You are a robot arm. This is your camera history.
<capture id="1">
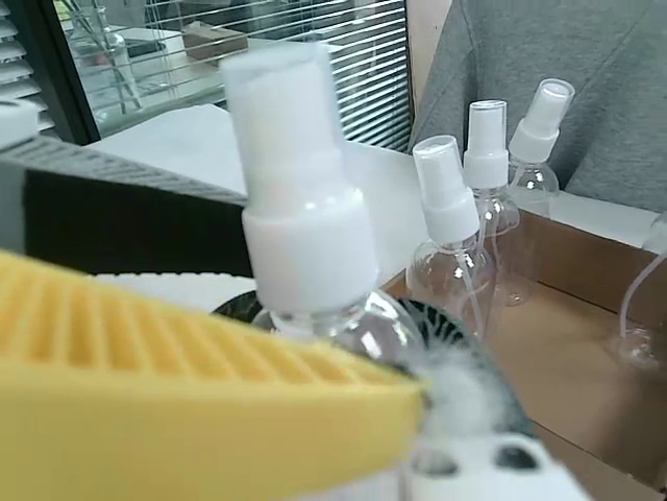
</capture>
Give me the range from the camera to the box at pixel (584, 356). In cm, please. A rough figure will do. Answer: 30 centimeters
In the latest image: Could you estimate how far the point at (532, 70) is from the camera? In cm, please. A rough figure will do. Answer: 42 centimeters
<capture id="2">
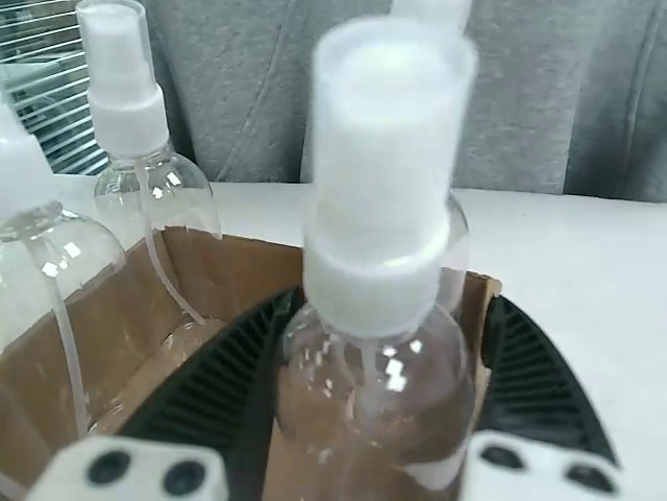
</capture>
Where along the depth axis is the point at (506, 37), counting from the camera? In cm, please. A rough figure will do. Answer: 27 centimeters
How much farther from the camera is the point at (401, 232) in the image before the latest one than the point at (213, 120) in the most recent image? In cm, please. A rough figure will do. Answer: 10 centimeters
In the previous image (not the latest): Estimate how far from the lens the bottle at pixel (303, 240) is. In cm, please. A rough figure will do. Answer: 10 centimeters
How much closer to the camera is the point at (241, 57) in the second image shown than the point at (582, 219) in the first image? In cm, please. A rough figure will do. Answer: 12 centimeters
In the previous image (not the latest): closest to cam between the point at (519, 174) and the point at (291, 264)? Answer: the point at (291, 264)
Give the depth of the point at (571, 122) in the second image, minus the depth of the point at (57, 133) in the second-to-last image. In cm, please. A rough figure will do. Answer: -37 centimeters
